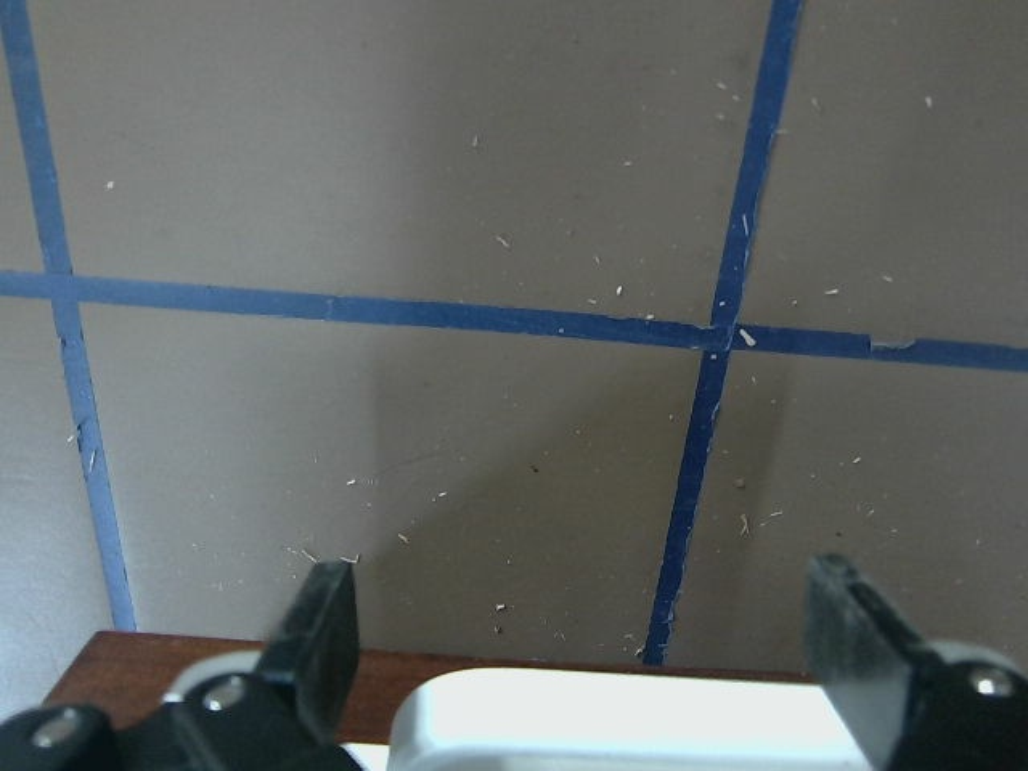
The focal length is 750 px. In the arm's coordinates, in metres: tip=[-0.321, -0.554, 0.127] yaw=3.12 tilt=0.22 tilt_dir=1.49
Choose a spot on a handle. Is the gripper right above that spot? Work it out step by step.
Handle: at (628, 717)
Where the gripper would land: (569, 347)
Gap right in the picture ≈ 0.010 m
Gap up in the picture ≈ -0.028 m
Picture right, in the arm's axes = (cos(yaw), sin(yaw)) = (cos(3.12), sin(3.12)) = (-1.000, 0.022)
Picture up, in the arm's axes = (-sin(yaw), cos(yaw)) = (-0.022, -1.000)
Move = gap right · picture right + gap up · picture up = 0.010 · (-1.000, 0.022) + (-0.028) · (-0.022, -1.000) = (-0.009, 0.028) m
Target = tip + move = (-0.321, -0.554) + (-0.009, 0.028) = (-0.330, -0.526) m
Distance to move = √((-0.009)² + 0.028²) = 0.029 m
Lined up (within 0.02 m)? 0.029 ≥ 0.02, so no
